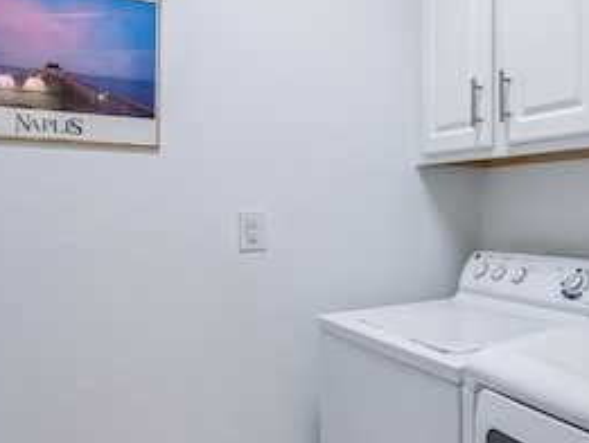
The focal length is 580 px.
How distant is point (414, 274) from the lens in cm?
203

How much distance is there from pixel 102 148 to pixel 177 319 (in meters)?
0.51

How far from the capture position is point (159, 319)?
1.72 meters

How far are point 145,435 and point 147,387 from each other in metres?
0.13

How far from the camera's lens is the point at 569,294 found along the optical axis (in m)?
1.50

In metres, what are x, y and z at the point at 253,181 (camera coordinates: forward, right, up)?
(1.81, -0.10, 0.12)

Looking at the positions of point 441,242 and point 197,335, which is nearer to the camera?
point 197,335

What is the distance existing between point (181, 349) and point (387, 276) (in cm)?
70

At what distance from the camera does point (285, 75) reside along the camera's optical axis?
1836 millimetres

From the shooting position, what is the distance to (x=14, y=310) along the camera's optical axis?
5.22 ft

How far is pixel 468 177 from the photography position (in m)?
2.14

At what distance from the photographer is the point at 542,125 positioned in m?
1.45

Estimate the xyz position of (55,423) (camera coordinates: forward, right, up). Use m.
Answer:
(1.63, -0.58, -0.51)

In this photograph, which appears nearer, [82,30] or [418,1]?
[82,30]

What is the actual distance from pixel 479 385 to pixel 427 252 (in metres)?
1.04

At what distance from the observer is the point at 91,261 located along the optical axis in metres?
1.65

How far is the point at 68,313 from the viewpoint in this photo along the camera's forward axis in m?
1.64

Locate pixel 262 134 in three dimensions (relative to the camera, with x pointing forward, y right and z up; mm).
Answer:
(1814, -76, 268)

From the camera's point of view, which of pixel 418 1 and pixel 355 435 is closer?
pixel 355 435

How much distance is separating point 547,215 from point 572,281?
387 mm

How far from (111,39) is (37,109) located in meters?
0.26
